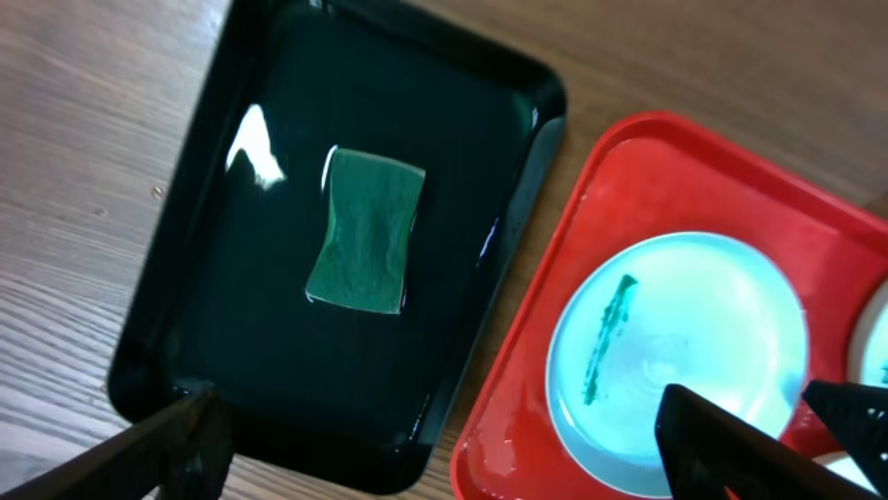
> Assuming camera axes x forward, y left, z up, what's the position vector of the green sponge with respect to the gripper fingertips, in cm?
16.5, 5.0, 1.7
